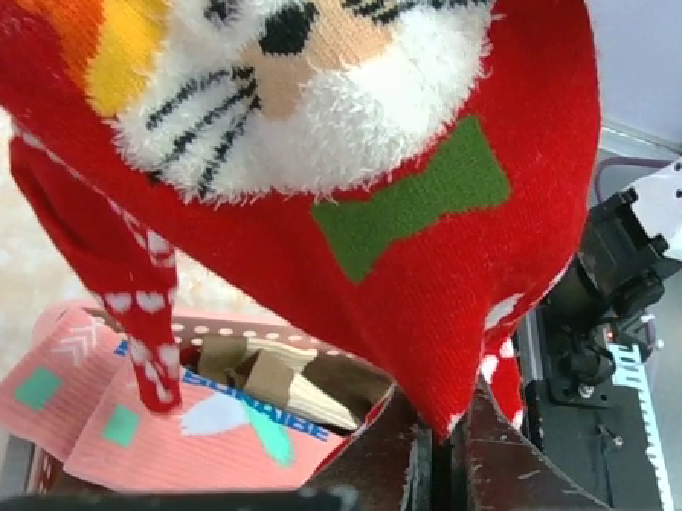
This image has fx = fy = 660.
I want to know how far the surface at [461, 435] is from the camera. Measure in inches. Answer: ~3.8 inches.
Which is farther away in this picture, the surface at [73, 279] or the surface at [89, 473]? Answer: The surface at [73, 279].
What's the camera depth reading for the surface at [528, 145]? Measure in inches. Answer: ~3.4 inches.
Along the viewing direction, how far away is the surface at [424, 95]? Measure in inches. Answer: ~3.1 inches.
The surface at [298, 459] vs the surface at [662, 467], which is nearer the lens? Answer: The surface at [298, 459].
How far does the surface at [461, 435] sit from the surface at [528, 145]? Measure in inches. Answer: ~1.7 inches.
